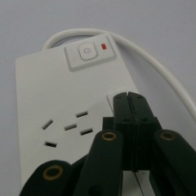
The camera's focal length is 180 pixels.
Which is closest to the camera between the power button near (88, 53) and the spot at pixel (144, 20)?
power button near (88, 53)
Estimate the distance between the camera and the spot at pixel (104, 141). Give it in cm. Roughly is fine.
7
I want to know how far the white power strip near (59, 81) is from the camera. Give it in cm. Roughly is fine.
13
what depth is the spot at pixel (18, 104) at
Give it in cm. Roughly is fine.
13
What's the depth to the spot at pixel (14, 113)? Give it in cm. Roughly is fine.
16
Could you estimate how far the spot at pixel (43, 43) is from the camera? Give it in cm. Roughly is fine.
19
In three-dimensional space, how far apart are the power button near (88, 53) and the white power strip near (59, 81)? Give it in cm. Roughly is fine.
3
